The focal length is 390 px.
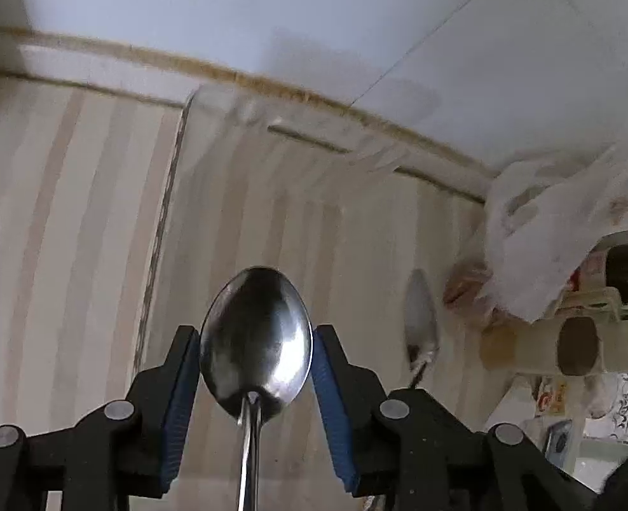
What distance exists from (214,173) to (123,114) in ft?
0.288

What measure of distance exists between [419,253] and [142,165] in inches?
10.15

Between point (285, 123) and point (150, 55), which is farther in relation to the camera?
point (285, 123)

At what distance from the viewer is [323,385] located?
10.2cm

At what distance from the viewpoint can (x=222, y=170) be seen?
0.952 ft

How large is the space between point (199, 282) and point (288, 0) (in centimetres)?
19.8

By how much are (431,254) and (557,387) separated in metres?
0.307

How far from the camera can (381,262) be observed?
0.345m

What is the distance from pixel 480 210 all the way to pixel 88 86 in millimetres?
404

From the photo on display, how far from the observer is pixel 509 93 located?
0.788 feet

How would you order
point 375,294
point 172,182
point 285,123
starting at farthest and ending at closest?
point 375,294, point 285,123, point 172,182

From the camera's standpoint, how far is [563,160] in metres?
0.296

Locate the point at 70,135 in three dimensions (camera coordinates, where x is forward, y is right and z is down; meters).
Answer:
(0.243, -0.182, -0.091)

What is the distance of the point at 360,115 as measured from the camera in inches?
11.84

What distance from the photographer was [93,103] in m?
0.253

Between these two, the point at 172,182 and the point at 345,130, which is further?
the point at 345,130

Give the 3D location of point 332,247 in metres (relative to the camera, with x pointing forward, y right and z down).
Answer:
(0.326, 0.015, -0.007)

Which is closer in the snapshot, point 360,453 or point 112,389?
point 360,453

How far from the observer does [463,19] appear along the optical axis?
0.182 meters

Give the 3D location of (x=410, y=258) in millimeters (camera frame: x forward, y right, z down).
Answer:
(359, 91, 3)

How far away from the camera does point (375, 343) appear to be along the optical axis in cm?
33.4

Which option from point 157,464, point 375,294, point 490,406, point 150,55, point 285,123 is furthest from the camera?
point 490,406
